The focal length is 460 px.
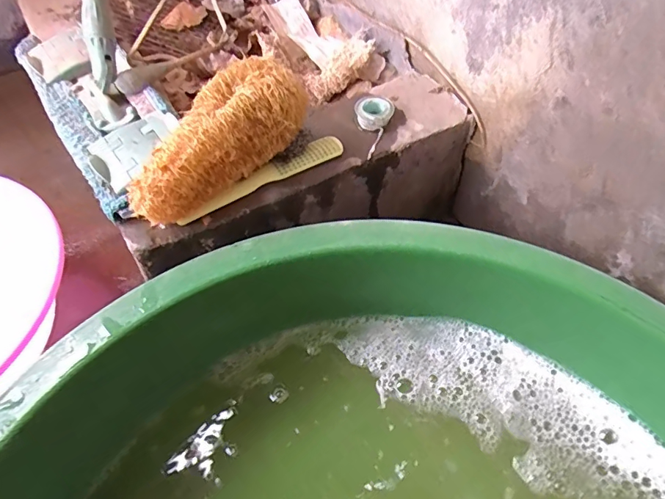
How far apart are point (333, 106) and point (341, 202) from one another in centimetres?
13.5

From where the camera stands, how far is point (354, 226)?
48.8 cm

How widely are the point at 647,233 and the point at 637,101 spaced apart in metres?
0.13

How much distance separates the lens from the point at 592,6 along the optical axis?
42.9 cm

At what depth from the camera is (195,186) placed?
0.46m

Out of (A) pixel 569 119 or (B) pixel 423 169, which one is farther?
(B) pixel 423 169

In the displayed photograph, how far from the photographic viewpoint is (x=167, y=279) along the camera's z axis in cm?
45.3

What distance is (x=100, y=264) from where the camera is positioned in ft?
2.34

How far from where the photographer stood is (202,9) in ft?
2.57

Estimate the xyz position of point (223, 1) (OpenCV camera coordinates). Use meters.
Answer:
(-0.190, -0.432, 0.806)

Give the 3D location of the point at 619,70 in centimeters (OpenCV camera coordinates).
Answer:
(26.7, -16.7, 43.2)

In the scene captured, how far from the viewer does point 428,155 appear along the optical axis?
60.9cm

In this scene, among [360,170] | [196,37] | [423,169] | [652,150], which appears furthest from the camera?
[196,37]

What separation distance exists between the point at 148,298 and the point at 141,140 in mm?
193

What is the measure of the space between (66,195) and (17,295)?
0.597ft

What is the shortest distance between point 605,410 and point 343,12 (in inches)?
26.48

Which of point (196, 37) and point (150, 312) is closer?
point (150, 312)

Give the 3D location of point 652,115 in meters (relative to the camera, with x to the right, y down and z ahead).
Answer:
(0.291, -0.122, 0.421)

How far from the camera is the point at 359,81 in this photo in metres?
0.69

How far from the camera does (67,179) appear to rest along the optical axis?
791 mm

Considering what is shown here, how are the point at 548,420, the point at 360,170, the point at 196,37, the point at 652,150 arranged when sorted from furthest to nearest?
the point at 196,37
the point at 360,170
the point at 548,420
the point at 652,150

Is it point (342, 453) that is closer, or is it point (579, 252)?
point (342, 453)

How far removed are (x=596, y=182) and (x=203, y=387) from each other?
18.96 inches
